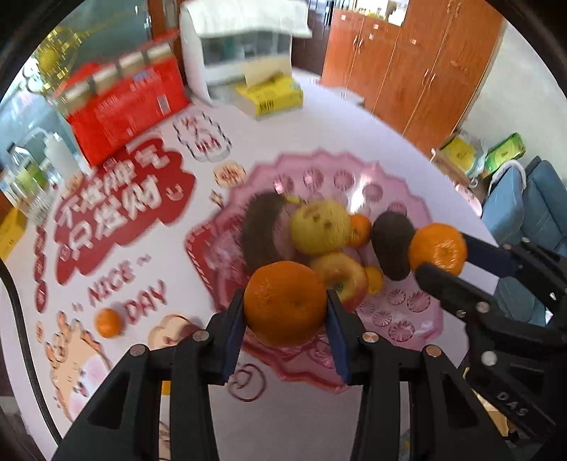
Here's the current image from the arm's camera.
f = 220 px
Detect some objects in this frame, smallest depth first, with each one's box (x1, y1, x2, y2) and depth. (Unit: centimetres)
red yellow apple: [310, 252, 369, 312]; 20.1 cm
pink plastic fruit tray: [186, 150, 443, 392]; 20.6 cm
dark green avocado: [371, 211, 415, 281]; 21.8 cm
yellow box: [234, 74, 303, 118]; 39.2 cm

